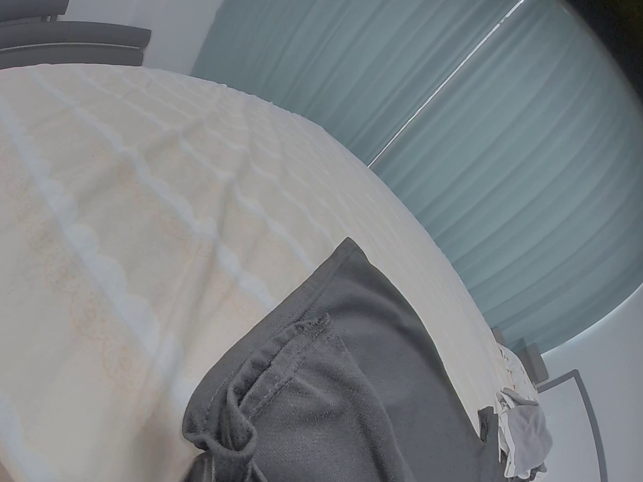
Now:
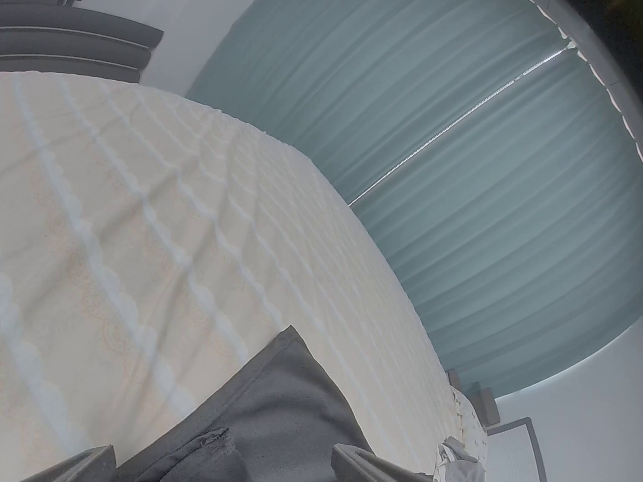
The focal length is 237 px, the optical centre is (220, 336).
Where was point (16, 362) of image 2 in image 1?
[68, 240]
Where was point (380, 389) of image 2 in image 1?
[436, 321]
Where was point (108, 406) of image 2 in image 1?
[172, 280]
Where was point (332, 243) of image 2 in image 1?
[360, 190]
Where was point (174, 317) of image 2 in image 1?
[228, 216]
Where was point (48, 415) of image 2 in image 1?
[103, 286]
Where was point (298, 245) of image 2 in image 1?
[329, 185]
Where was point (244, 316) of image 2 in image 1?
[294, 226]
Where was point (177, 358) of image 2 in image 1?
[238, 247]
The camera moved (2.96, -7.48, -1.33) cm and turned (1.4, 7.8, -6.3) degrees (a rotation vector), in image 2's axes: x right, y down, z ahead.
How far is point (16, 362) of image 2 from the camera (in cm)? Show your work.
Match in image 1: (68, 240)
Lens distortion: too large to triangulate
Estimated depth ≈ 11.3 cm
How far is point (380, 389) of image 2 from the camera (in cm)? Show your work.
Match in image 1: (436, 321)
Lens distortion: too large to triangulate
Estimated depth ≈ 36.3 cm
